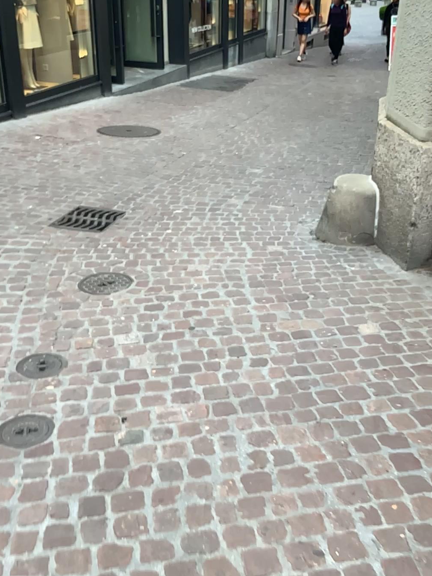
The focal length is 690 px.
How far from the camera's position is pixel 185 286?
3.69 metres

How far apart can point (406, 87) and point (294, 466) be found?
95.1 inches

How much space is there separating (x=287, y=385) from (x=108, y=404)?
0.71 m

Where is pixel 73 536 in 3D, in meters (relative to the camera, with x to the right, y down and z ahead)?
(-0.41, 0.72, 2.02)

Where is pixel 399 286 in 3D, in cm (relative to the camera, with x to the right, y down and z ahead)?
(98, -1, 364)

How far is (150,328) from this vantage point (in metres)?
3.25

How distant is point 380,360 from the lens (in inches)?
115

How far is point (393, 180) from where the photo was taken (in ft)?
13.0

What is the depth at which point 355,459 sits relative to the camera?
2.32 meters

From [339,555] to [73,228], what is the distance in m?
3.17

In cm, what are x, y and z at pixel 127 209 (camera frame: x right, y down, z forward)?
(-64, -57, 498)

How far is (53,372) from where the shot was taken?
288 cm

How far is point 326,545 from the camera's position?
196cm

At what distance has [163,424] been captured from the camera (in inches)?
99.7

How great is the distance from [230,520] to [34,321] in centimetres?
163

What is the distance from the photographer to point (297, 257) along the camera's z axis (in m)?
4.07
